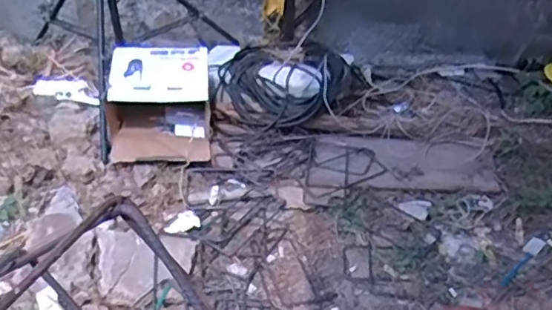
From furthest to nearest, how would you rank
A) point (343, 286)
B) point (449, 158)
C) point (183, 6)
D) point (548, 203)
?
point (183, 6)
point (449, 158)
point (548, 203)
point (343, 286)

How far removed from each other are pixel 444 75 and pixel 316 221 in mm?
639

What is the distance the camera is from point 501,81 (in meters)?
1.513

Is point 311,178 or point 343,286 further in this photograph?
point 311,178

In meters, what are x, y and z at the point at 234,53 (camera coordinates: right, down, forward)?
(-0.108, -0.262, 1.515)

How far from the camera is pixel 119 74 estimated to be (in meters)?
1.290

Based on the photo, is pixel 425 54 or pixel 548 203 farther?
pixel 425 54

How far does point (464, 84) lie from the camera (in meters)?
1.546

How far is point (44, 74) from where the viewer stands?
1.517 meters

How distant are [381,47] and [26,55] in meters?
0.935

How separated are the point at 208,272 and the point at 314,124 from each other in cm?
46.1

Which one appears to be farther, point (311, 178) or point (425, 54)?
point (425, 54)

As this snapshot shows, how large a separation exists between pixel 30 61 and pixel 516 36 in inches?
49.94

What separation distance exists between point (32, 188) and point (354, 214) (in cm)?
65.3

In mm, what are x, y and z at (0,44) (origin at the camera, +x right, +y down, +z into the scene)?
(-720, -290, 1538)

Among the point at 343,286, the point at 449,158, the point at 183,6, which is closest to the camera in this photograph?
the point at 343,286

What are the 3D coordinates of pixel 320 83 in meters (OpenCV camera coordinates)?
(0.108, -0.172, 1.413)

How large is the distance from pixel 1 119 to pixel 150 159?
0.369 m

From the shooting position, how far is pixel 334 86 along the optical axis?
56.11 inches

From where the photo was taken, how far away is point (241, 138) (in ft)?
4.443

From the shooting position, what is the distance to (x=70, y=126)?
4.467 feet

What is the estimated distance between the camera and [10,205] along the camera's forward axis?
115.2 cm

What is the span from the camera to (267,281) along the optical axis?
107.2cm
